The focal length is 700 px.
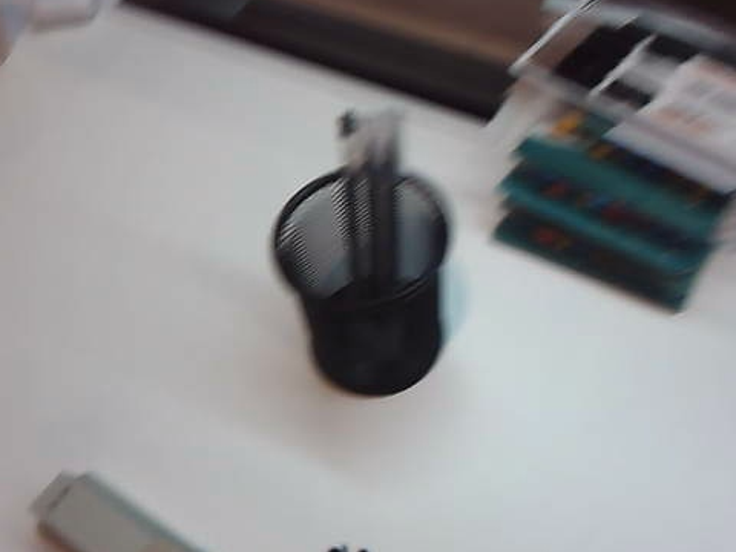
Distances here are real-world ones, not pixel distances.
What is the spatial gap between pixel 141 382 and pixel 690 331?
1.083ft

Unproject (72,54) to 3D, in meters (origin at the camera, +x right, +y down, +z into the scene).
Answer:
(-0.251, -0.189, 0.622)

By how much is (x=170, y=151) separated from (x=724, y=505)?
17.27 inches

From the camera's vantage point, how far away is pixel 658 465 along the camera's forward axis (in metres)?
0.363

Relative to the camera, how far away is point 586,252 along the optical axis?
0.439 metres

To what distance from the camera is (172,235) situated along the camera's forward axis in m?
0.494

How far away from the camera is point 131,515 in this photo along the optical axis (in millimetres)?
345

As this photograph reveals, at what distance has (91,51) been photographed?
622 mm

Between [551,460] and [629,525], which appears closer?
[629,525]

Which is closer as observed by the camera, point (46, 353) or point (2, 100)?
point (46, 353)

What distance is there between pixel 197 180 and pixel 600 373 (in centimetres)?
31.4

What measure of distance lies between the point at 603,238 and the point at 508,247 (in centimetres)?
6.2

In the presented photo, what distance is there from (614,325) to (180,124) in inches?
14.11

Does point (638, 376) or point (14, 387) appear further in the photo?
point (14, 387)

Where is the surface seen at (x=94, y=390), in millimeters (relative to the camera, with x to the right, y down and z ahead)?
(-164, 69, 431)

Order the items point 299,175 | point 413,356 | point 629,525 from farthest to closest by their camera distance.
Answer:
point 299,175 → point 413,356 → point 629,525

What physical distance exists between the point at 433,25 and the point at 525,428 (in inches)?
14.21

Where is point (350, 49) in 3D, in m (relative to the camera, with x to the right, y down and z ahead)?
(-0.014, -0.186, 0.584)

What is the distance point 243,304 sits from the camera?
454 millimetres

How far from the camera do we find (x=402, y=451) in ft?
1.262

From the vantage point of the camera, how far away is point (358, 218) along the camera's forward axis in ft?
1.207

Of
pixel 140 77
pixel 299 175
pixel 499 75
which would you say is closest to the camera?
pixel 299 175

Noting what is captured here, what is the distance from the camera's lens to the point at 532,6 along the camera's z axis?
20.61 inches
